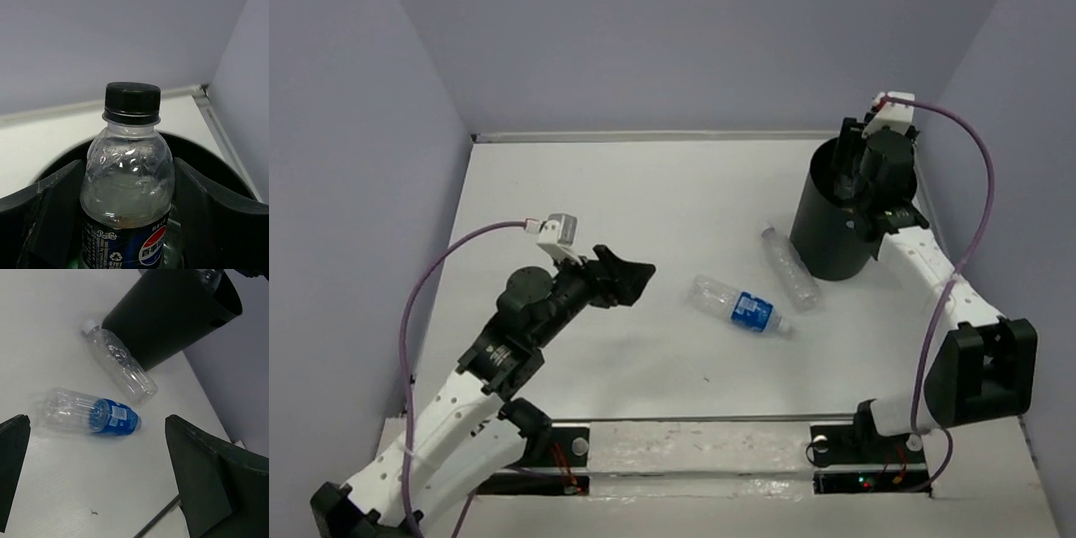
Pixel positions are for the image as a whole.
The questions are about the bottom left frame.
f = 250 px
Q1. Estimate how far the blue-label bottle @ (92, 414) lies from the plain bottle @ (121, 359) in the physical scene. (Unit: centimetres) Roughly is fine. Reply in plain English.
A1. In the real scene, the plain bottle @ (121, 359) and the blue-label bottle @ (92, 414) are separated by 15 centimetres, point to point.

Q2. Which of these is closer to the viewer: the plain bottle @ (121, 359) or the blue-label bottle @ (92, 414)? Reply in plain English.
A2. Of the blue-label bottle @ (92, 414) and the plain bottle @ (121, 359), the one nearer the lens is the blue-label bottle.

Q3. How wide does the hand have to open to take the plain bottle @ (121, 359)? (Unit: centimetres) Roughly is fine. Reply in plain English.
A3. The plain bottle @ (121, 359) is approximately 7 centimetres in width.

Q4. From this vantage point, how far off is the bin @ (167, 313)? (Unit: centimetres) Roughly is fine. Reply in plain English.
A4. Looking through the camera, the bin @ (167, 313) is about 46 centimetres away.

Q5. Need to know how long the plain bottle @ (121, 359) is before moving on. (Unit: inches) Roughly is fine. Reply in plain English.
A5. In real life, the plain bottle @ (121, 359) is about 8 inches long.

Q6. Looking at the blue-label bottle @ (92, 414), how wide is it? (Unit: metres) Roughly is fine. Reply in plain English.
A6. From the image, the width of the blue-label bottle @ (92, 414) is estimated at 0.07 metres.

